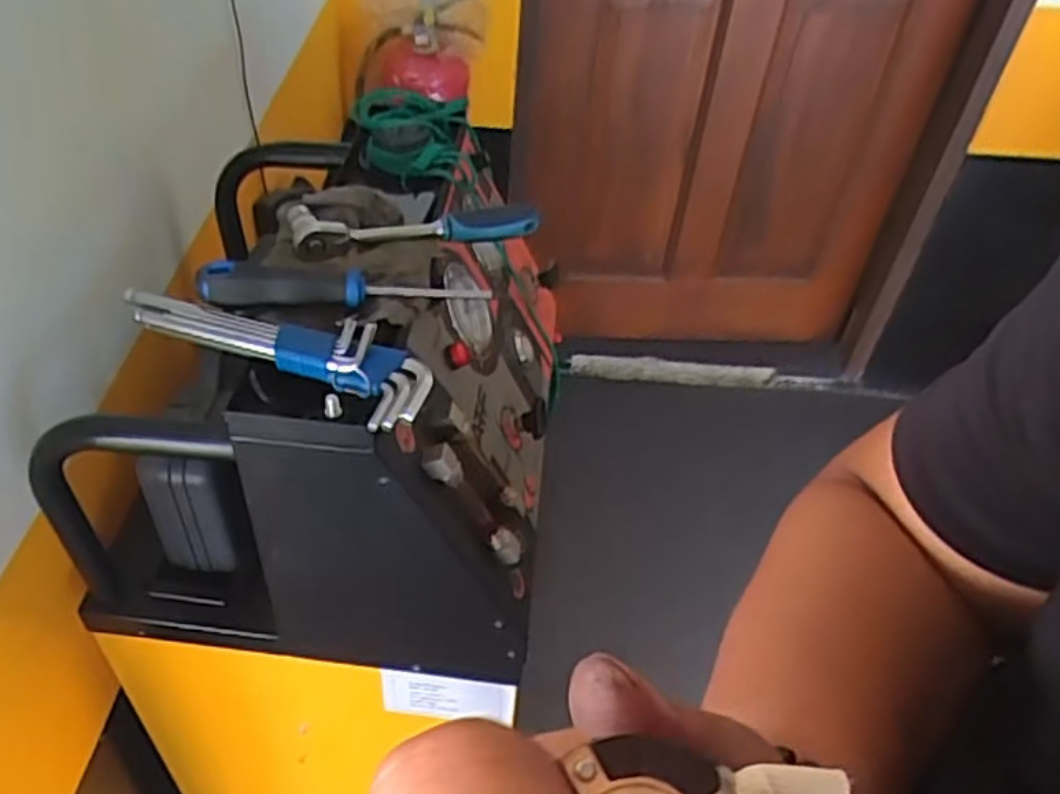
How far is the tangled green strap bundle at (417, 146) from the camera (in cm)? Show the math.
Opposite edges: (351, 122), (468, 122)
Physical size across the line of sight ≈ 10.5 cm
Apparent size = 468 - 351 = 117 px
Focal length ≈ 850 px
Distance = focal length · physical size / apparent size = 850 · 10.5 / 117 = 76.3 cm
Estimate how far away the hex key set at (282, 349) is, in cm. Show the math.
Opposite edges: (129, 292), (413, 421)
Physical size across the line of sight ≈ 19.6 cm
Apparent size = √((413 - 129)² + (421 - 292)²) = 312 px
Distance = focal length · physical size / apparent size = 850 · 19.6 / 312 = 53.4 cm
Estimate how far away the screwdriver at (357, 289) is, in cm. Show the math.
Opposite edges: (197, 291), (491, 292)
Physical size across the line of sight ≈ 19.6 cm
Apparent size = √((491 - 197)² + (292 - 291)²) = 294 px
Distance = focal length · physical size / apparent size = 850 · 19.6 / 294 = 56.7 cm
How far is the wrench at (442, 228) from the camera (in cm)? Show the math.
Opposite edges: (284, 225), (539, 225)
Physical size across the line of sight ≈ 18.9 cm
Apparent size = 539 - 284 = 255 px
Distance = focal length · physical size / apparent size = 850 · 18.9 / 255 = 63.0 cm
